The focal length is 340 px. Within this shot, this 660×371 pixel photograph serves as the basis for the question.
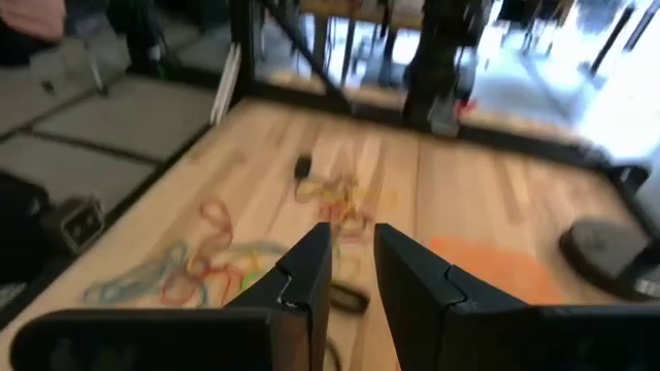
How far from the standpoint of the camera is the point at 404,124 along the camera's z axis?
67.6 centimetres

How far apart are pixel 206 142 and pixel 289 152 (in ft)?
0.470

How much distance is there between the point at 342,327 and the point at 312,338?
310mm

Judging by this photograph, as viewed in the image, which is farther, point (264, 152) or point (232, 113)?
point (232, 113)

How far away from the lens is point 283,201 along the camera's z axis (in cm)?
48.3

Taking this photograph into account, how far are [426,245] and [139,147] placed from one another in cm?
49.2

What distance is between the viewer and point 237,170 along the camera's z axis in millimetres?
526

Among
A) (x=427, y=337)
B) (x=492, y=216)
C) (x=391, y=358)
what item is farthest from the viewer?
(x=492, y=216)

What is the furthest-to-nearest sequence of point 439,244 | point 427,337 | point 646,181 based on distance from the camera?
point 646,181 → point 439,244 → point 427,337

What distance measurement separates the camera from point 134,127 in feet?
2.040

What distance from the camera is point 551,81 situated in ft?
10.735

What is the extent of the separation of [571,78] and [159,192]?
4.191 m

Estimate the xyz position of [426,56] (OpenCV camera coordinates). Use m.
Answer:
(0.168, -0.219, 0.574)

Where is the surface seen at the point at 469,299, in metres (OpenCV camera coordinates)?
(0.026, 0.021, 0.062)

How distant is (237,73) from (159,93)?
0.620ft

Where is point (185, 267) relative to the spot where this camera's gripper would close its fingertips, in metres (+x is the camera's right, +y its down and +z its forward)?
(-0.173, 0.077, 0.271)

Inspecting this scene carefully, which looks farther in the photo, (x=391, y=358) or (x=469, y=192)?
(x=469, y=192)

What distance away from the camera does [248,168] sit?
533mm

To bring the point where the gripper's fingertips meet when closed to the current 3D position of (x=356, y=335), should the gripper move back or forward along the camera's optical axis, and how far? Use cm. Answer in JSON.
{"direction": "forward", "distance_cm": 23.1}

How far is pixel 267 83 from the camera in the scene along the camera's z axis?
73.5 cm

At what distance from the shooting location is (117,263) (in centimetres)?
37.5

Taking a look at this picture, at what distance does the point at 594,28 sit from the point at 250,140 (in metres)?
4.738

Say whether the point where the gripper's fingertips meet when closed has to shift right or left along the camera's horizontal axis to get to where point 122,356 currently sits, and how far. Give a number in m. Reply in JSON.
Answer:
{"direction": "left", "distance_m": 0.032}

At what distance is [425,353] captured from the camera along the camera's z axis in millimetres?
70

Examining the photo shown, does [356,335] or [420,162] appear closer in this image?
[356,335]

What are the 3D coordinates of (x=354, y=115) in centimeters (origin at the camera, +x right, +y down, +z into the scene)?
(5.3, -13.9, 69.1)

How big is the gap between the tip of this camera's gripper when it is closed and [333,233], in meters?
0.339
